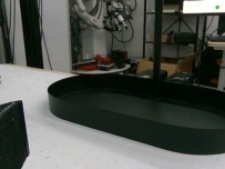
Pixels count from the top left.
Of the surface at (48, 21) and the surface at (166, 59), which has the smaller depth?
The surface at (48, 21)

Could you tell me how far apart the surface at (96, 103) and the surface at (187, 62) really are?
About 244 cm

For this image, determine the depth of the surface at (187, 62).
About 265 cm

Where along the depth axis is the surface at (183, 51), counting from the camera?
About 303 cm

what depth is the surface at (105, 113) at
About 28 cm

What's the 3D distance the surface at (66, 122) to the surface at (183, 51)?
About 291 cm

